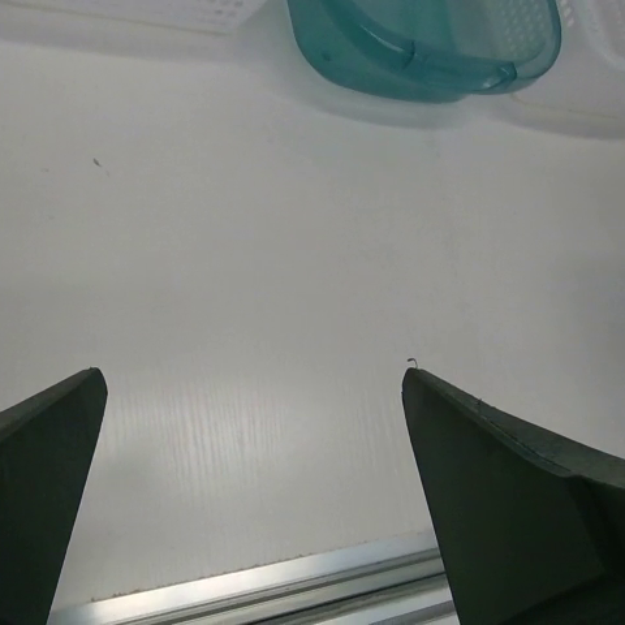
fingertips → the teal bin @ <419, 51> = 0.330 meters
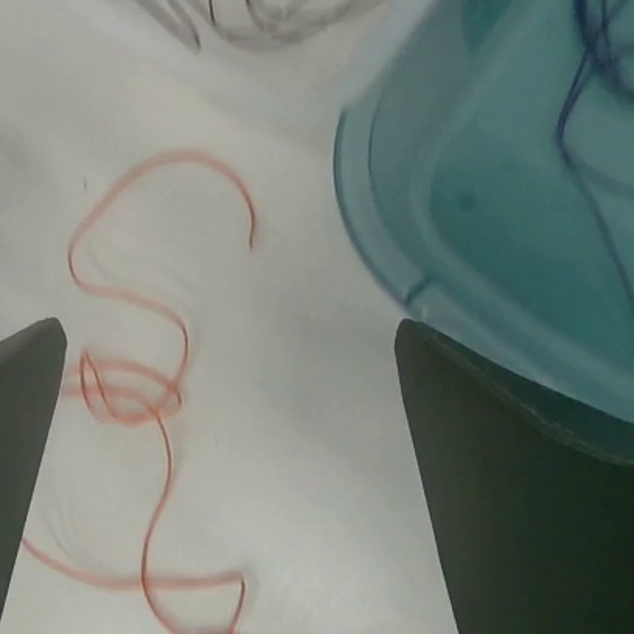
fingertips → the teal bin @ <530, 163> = 0.232 meters
